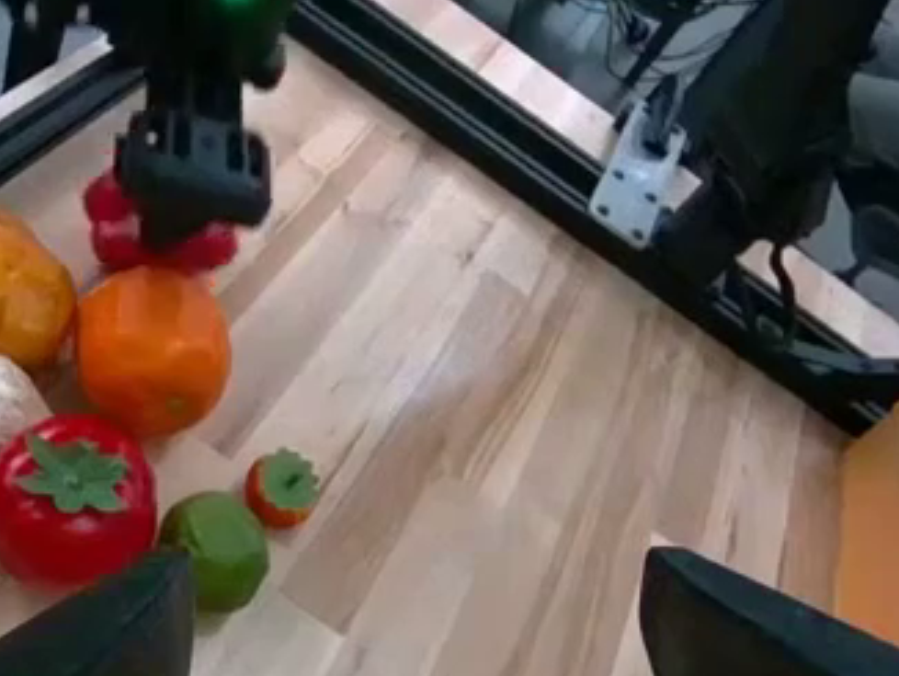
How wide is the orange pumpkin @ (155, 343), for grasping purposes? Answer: Roughly 6.5 cm.
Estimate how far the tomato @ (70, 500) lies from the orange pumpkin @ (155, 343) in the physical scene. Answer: approx 8.3 cm
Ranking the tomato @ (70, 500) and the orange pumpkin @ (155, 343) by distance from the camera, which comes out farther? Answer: Probably the orange pumpkin.
